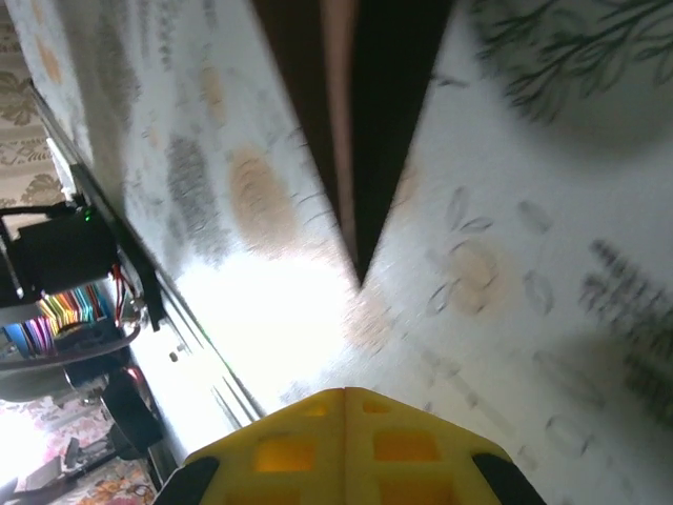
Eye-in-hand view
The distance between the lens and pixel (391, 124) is 3 in.
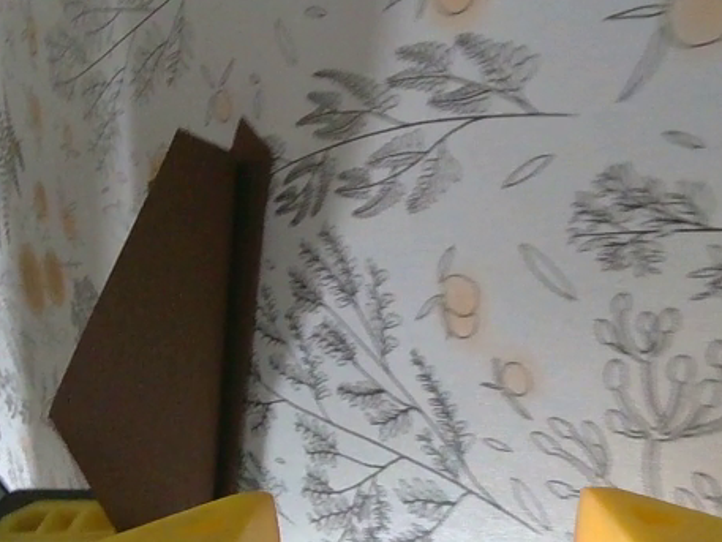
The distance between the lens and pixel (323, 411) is 7 in.
